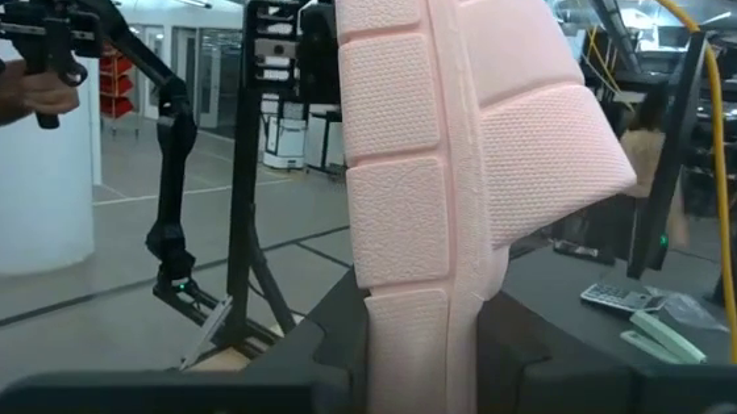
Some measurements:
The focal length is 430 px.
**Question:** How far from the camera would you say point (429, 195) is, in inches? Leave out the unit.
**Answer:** 3

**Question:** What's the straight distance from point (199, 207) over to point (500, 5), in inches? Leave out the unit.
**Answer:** 173

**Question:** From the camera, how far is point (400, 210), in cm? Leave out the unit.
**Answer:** 9

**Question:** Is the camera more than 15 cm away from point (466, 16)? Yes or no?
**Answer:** No.

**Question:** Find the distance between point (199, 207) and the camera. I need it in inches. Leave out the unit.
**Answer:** 163

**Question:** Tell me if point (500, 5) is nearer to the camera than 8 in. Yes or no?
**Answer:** Yes.

